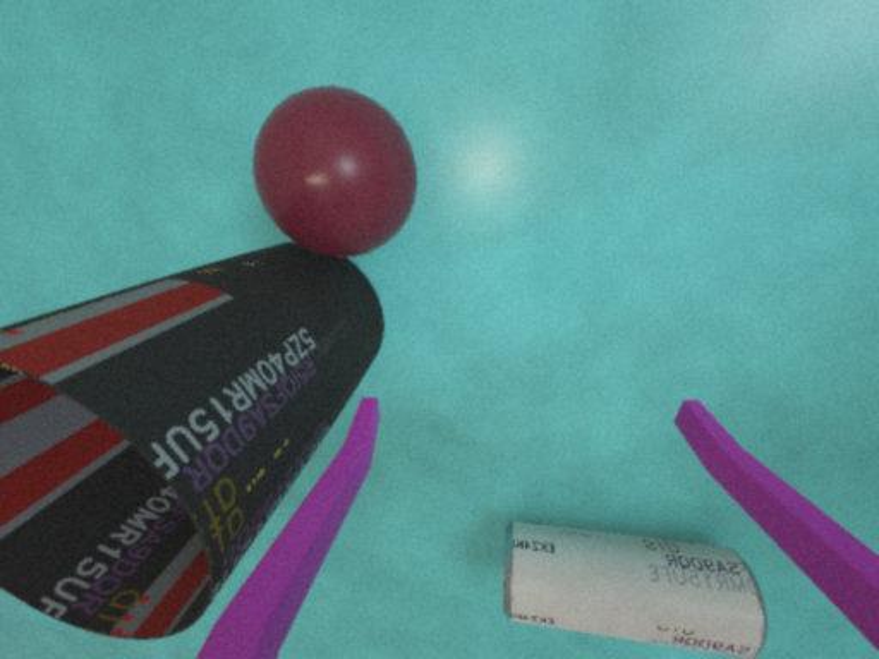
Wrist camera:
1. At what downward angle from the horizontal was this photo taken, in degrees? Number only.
65
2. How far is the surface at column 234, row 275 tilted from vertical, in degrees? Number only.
1
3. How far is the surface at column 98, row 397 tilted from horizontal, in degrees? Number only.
90
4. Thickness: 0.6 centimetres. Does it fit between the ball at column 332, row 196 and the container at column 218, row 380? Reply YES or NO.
YES.
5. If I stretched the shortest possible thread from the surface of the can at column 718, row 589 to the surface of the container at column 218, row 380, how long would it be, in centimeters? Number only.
13.0
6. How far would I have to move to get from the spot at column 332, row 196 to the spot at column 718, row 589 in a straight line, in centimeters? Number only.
27.0
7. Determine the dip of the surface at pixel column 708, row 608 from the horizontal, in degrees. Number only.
40
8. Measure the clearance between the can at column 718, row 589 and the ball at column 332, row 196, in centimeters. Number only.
18.6
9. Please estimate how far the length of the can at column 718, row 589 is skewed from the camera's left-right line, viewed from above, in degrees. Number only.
2
